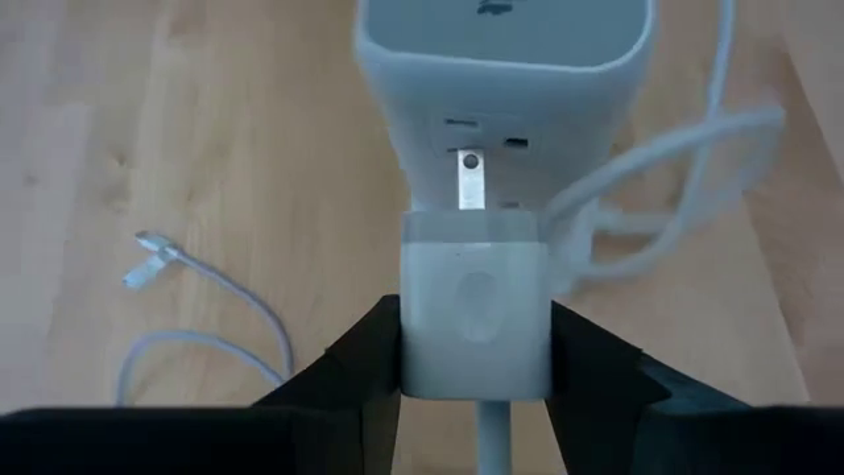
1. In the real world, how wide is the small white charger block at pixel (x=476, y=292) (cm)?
Width-wise, the small white charger block at pixel (x=476, y=292) comes in at 3.0 centimeters.
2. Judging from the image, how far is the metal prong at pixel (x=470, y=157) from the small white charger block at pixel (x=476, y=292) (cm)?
Measured in 3D, the distance from the metal prong at pixel (x=470, y=157) to the small white charger block at pixel (x=476, y=292) is 3.2 centimeters.
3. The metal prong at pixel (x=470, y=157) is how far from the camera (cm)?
The metal prong at pixel (x=470, y=157) sits 9.7 centimeters from the camera.
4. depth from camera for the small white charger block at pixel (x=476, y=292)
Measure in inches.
From the lens, the small white charger block at pixel (x=476, y=292) is about 3.3 inches away.
